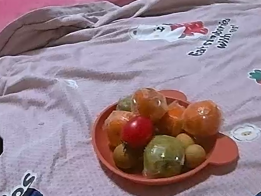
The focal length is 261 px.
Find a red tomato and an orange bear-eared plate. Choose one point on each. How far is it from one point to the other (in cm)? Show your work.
Red tomato: at (137, 130), depth ≈ 25.2 cm
Orange bear-eared plate: at (219, 158), depth ≈ 24.0 cm
Gap in the image plane ≈ 8.2 cm
Depth gap = 25.2 - 24.0 = 1.2 cm
Total distance = sqrt(gap in the image plane^2 + depth gap^2) = sqrt(8.2^2 + 1.2^2) = 8.3 cm
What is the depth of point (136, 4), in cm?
63.1
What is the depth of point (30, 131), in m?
0.32
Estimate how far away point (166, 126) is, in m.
0.28
